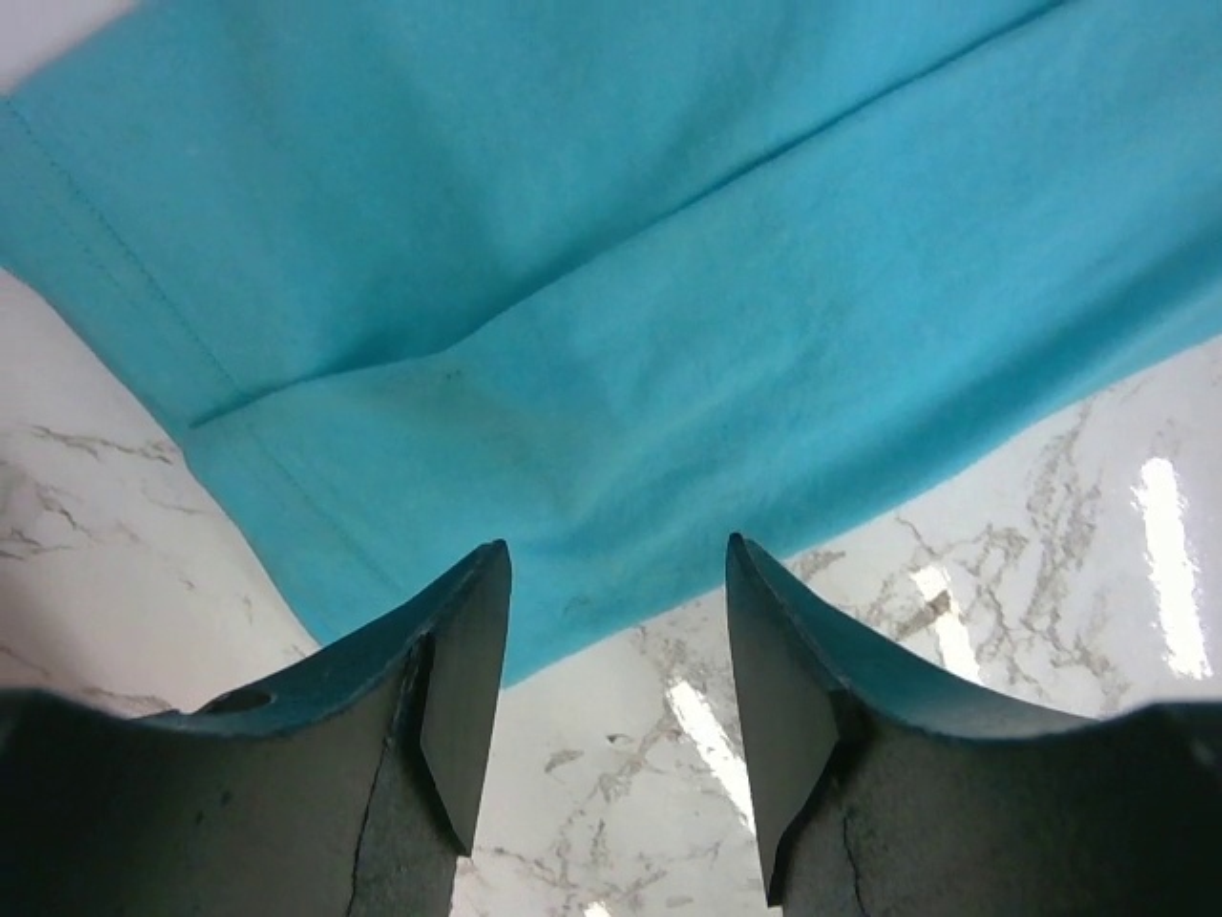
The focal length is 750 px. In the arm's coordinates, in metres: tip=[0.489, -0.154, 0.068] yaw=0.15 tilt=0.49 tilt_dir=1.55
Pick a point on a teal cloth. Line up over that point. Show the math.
Teal cloth: pixel (608, 287)
Spot straight below the gripper: (597, 449)
Error right in the picture: about 0.003 m
Error up in the picture: about 0.043 m
Picture right, in the arm's axes = (cos(yaw), sin(yaw)) = (cos(0.15), sin(0.15)) = (0.989, 0.149)
Picture up, in the arm's axes = (-sin(yaw), cos(yaw)) = (-0.149, 0.989)
Move = error right * picture right + error up * picture up = 0.003 * (0.989, 0.149) + 0.043 * (-0.149, 0.989) = (-0.003, 0.043) m
Goal = tip + move = (0.489, -0.154) + (-0.003, 0.043) = (0.486, -0.111) m
Distance to move = sqrt((-0.003)^2 + 0.043^2) = 0.043 m
Lined up to begin with (within 0.02 m)? 0.043 >= 0.02, so no
